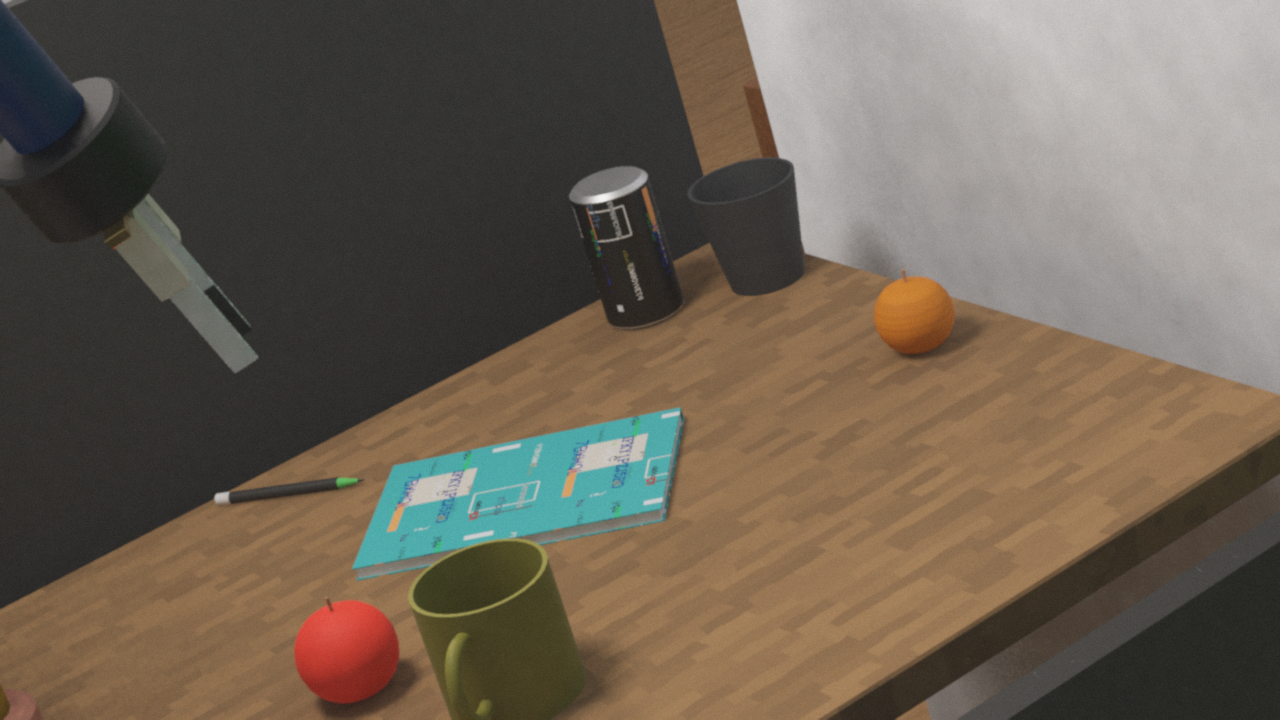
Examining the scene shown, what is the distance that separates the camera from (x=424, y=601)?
159.1 centimetres

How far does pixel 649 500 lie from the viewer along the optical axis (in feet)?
5.814

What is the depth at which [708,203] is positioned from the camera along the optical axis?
80.19 inches

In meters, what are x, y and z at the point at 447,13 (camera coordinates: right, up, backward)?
(-0.158, 0.284, -2.073)

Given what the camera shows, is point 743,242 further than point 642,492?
Yes

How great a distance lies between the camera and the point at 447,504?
1.855 m

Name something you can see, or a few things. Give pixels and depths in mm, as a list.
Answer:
- mug (502, 639): 1537 mm
- book (524, 492): 1838 mm

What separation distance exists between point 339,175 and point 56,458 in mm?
320

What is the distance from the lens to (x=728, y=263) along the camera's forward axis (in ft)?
6.782

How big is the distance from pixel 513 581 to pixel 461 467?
30.1 cm

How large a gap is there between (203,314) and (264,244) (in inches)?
28.33

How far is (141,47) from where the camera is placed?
1.940m

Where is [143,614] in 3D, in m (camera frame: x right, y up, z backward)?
(-0.364, -0.187, -1.853)

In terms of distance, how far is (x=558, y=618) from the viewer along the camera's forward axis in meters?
1.565

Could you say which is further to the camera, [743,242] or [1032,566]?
[743,242]

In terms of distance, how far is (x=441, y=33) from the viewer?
2.074 metres

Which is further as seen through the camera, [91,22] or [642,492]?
[91,22]

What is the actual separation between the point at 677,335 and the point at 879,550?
1.464ft
